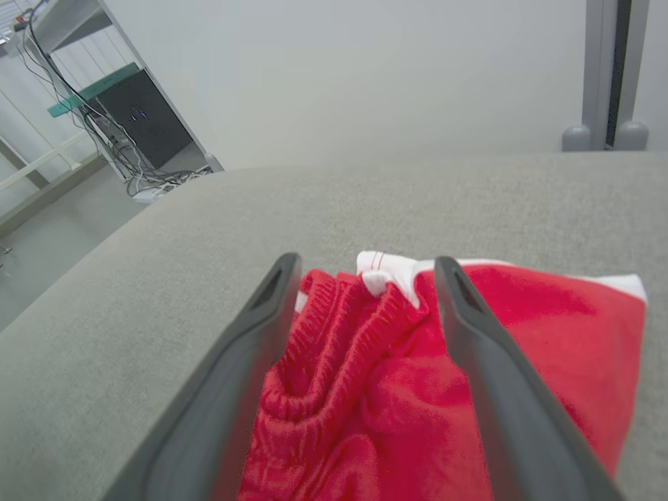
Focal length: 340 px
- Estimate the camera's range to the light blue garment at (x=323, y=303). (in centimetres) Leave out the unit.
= Not in frame
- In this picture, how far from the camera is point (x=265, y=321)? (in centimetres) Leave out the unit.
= 8.2
